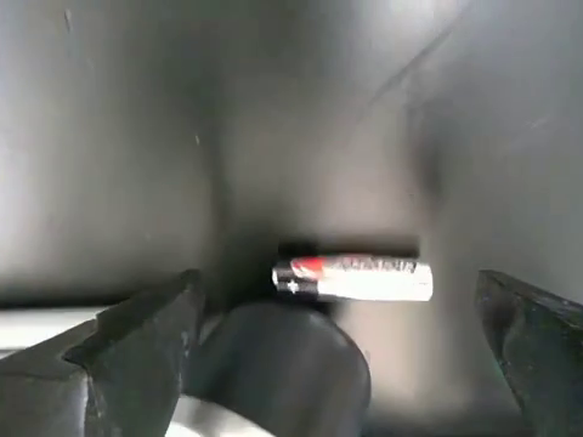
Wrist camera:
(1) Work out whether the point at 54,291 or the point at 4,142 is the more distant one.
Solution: Probably the point at 54,291.
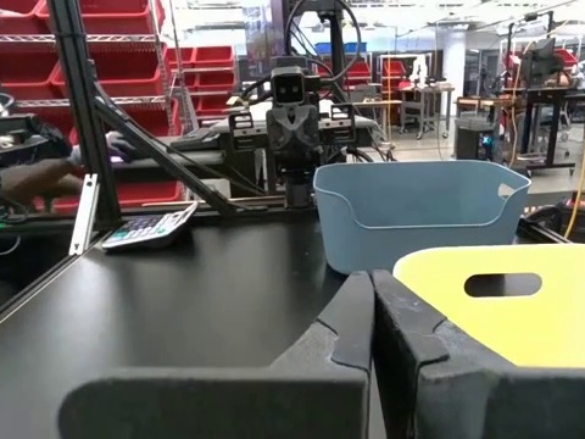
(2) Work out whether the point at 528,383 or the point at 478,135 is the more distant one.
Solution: Probably the point at 478,135.
